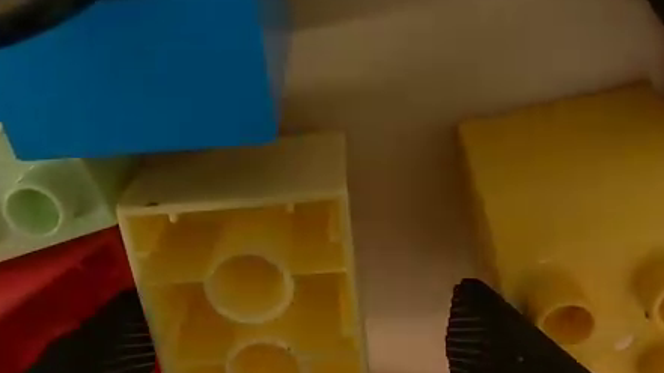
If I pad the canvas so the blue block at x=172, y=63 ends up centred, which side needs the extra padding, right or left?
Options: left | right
left
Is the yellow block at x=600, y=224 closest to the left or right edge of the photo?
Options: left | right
right
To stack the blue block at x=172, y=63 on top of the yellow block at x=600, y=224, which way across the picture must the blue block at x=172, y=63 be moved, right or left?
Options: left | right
right
